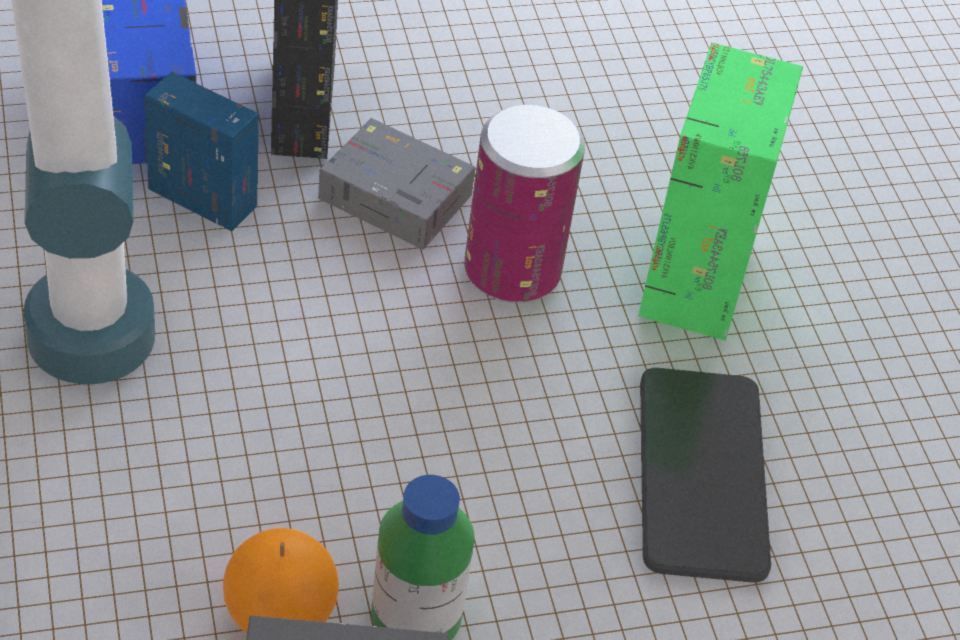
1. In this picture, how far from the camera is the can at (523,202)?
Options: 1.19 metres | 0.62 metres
1.19 metres
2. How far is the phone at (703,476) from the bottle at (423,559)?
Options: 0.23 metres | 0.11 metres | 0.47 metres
0.23 metres
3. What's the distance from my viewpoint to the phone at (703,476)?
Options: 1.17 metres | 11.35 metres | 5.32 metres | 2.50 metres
1.17 metres
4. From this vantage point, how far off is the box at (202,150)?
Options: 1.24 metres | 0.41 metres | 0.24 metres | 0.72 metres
1.24 metres
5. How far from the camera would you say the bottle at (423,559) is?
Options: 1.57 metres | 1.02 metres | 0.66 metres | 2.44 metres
1.02 metres
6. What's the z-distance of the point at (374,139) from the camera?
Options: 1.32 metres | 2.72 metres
1.32 metres
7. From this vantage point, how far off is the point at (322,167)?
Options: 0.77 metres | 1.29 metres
1.29 metres
